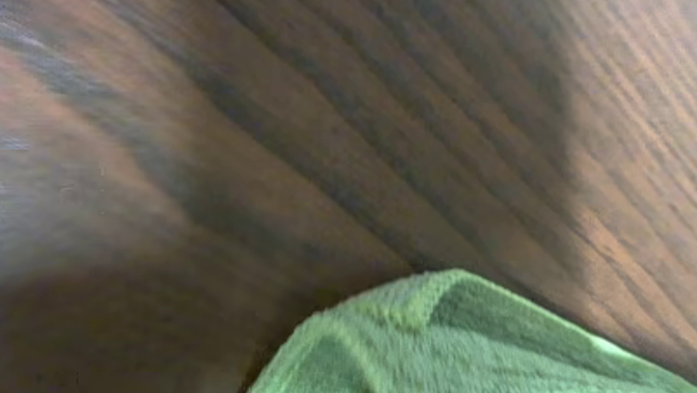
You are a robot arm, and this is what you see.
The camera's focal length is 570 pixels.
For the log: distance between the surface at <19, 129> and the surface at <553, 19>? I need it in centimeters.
12.8 centimeters
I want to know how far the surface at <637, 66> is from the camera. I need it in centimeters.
17.1 centimeters
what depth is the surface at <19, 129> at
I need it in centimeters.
10.0 centimeters
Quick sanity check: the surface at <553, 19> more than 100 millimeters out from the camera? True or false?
true
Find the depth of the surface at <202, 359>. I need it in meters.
0.113 meters
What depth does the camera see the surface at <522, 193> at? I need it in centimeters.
15.0 centimeters
